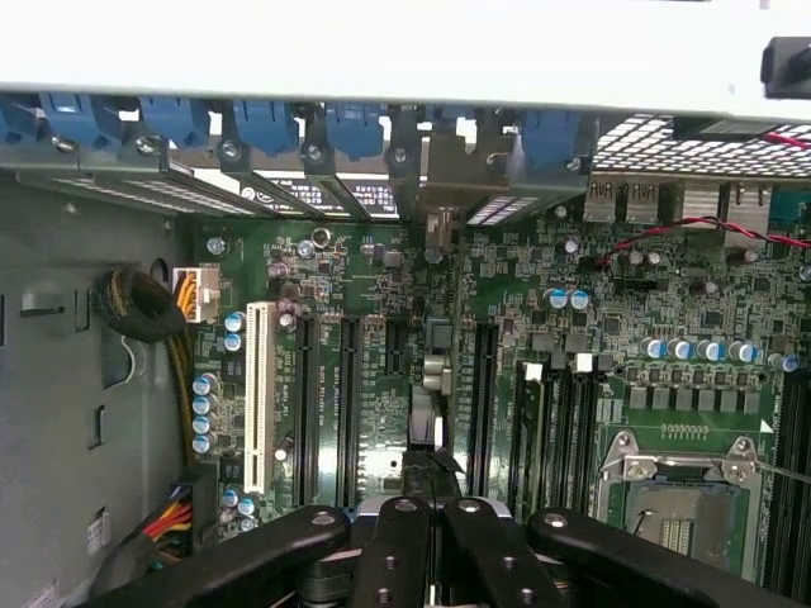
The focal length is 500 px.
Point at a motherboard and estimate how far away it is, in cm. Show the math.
Position in the image: (606, 385)
Endpoints: (197, 359), (780, 404)
Apparent size = sqrt((780 - 197)**2 + (404 - 359)**2) = 585 px
Real size ~ 27.2 cm
Depth = focal length * real size / apparent size = 500 * 27.2 / 585 = 23.2 cm
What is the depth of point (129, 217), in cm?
18.8
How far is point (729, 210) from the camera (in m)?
0.193
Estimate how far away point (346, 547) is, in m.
0.096
